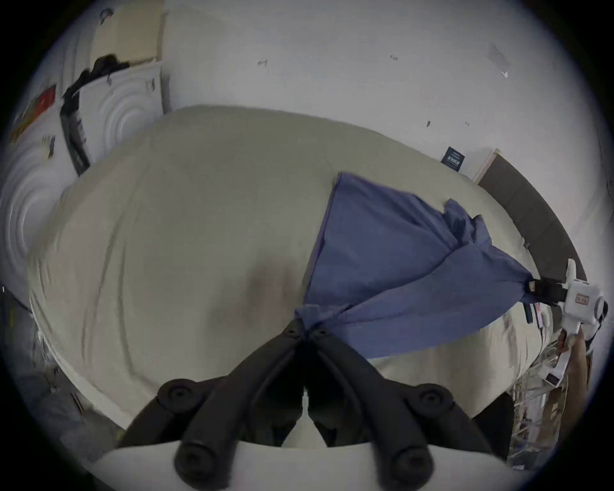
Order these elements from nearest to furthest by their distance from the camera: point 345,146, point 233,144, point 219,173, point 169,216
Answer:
point 169,216 < point 219,173 < point 233,144 < point 345,146

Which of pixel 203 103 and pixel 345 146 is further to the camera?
pixel 203 103

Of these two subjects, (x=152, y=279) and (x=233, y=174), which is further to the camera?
(x=233, y=174)

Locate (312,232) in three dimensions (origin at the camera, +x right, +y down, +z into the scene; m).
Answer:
(0.007, -0.020, 0.252)

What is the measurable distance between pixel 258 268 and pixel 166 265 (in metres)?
0.121

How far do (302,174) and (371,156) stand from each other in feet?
0.966

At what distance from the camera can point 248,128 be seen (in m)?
0.484

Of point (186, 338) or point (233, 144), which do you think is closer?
point (186, 338)

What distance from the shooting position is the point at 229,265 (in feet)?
0.654

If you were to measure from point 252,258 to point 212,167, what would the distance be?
0.234 meters

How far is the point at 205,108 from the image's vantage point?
2.191 feet

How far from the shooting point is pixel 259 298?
18.6cm

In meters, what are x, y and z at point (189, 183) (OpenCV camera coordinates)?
(-0.213, -0.115, 0.270)

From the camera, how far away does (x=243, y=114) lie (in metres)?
0.625

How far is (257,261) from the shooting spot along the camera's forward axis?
8.25 inches

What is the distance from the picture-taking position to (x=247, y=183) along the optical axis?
0.293 m

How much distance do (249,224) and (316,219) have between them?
98 mm

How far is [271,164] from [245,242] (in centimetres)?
20.7

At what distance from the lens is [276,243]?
0.230 meters

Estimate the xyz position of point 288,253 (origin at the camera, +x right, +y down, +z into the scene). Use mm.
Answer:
(-24, 9, 224)

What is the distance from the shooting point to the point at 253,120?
55.7 centimetres

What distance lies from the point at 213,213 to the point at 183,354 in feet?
0.621

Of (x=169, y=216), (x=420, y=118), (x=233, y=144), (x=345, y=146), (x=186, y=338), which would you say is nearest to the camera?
(x=186, y=338)
